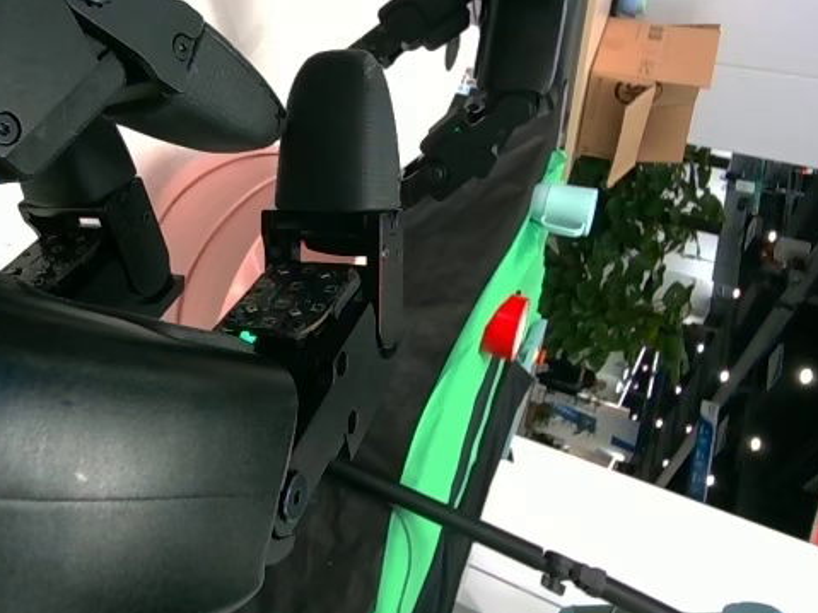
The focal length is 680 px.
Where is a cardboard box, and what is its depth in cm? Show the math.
Position in the image: (651, 70)
Endpoints: (628, 172), (663, 24)
Size in the image = √((663 − 628)² + (172 − 24)²) = 152 px
Actual size ≈ 44.8 cm
Depth = focal length × actual size ÷ size in the image = 680 × 44.8 ÷ 152 = 200.4 cm
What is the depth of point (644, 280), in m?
3.762
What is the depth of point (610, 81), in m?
1.974
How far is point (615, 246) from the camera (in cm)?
369.7
